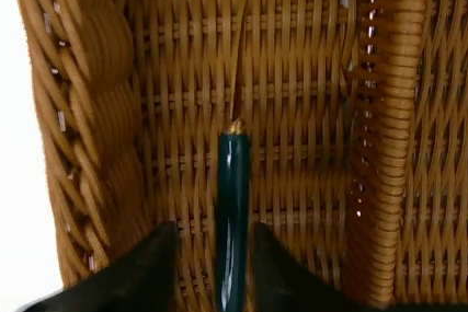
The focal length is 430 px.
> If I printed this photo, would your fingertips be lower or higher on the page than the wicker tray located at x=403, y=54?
lower
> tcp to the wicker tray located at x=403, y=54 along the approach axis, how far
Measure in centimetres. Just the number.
1.9
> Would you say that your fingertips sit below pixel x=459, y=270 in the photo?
no
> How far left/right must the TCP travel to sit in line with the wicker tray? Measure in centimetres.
5.3 right
